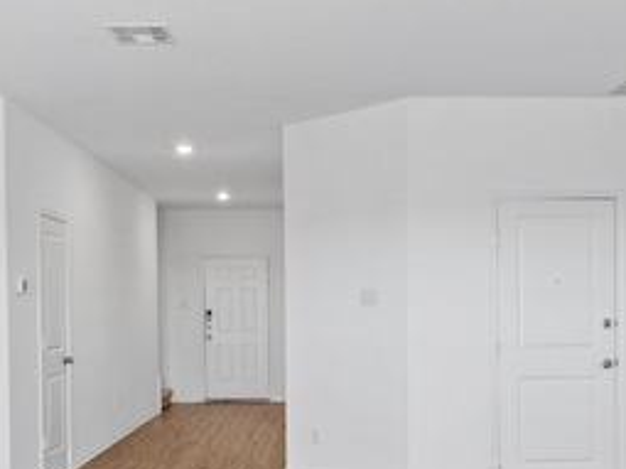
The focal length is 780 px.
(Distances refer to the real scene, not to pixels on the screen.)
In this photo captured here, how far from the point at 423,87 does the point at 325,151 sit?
44.2 inches

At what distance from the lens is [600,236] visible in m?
5.54

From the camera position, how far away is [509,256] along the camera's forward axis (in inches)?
218

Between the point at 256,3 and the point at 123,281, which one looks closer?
the point at 256,3

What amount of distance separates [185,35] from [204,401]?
808cm

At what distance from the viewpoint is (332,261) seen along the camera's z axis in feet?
19.8

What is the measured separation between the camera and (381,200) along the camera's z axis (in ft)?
18.8

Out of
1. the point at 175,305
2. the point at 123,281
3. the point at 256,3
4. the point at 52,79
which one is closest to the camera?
the point at 256,3

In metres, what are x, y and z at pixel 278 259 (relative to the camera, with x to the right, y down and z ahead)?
(-0.50, 0.40, 11.83)

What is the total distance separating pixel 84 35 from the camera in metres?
4.33

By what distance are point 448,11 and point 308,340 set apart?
298 cm

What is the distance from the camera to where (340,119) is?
6.10m

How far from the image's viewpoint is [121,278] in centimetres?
861

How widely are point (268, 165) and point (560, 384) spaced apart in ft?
13.1

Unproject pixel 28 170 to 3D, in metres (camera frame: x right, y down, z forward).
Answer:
(-2.09, -0.44, 6.00)

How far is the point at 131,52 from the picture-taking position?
4.62m

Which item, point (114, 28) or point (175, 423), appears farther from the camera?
point (175, 423)

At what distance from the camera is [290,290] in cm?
629

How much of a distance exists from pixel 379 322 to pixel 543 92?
1.96 metres

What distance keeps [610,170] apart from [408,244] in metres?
1.52

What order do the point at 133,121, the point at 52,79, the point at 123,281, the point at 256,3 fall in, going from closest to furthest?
the point at 256,3 < the point at 52,79 < the point at 133,121 < the point at 123,281

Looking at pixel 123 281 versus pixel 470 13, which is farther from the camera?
pixel 123 281

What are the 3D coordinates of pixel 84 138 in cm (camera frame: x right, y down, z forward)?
(-195, -79, 699)
